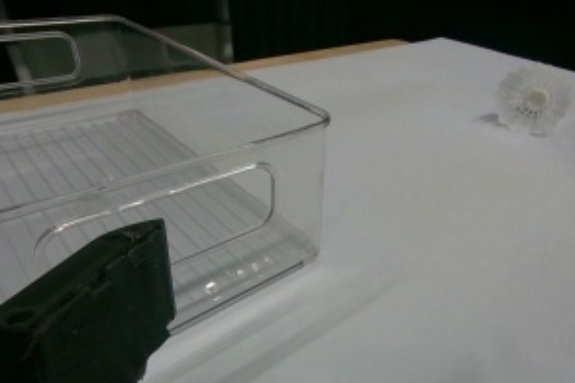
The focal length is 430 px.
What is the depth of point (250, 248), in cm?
19.0
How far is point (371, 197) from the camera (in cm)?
28.7
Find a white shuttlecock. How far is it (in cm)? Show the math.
Position in the image: (532, 91)
Endpoints: (504, 79), (556, 120)
Apparent span = sqrt((556 - 504)**2 + (120 - 79)**2) = 66 px
Physical span ~ 6.2 cm
Distance = focal length * physical span / apparent span = 430 * 6.2 / 66 = 40.4 cm
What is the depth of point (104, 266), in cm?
7.2
